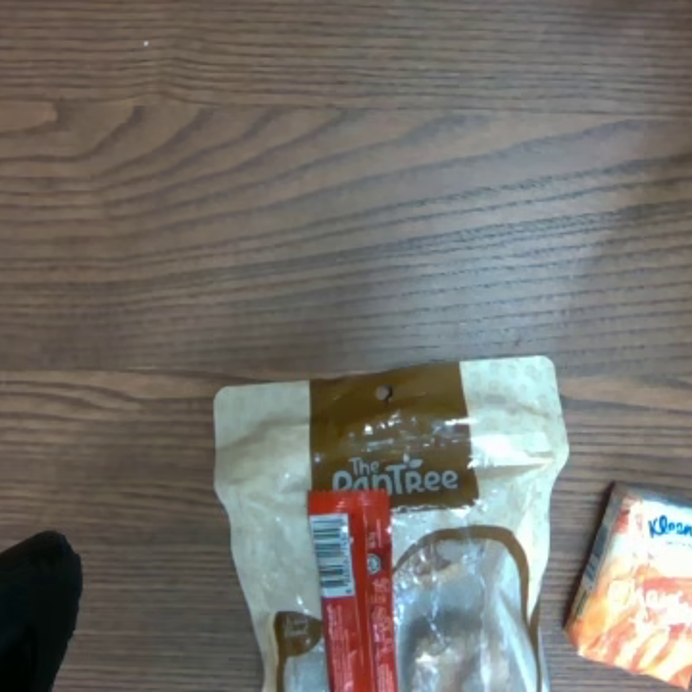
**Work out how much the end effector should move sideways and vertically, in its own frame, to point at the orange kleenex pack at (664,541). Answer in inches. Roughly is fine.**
Right: 4 inches, down: 5 inches

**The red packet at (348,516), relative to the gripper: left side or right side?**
Left

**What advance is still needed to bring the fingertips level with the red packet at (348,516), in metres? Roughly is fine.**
Roughly 0.13 metres

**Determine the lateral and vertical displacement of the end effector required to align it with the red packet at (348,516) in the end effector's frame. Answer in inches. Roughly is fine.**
Left: 1 inch, down: 4 inches

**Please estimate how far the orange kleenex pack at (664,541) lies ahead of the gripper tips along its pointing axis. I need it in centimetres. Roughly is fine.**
Roughly 13 centimetres

